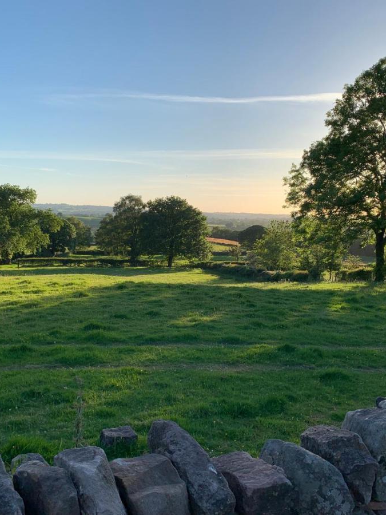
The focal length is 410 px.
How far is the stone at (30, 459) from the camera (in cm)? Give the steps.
Edges: (10, 466), (45, 459)
Real size ≈ 37.5 cm
Size in pixels = √((45 − 10)² + (466 − 459)²) = 36 px
Distance = focal length × real size / size in pixels = 410 × 37.5 / 36 = 427.1 cm
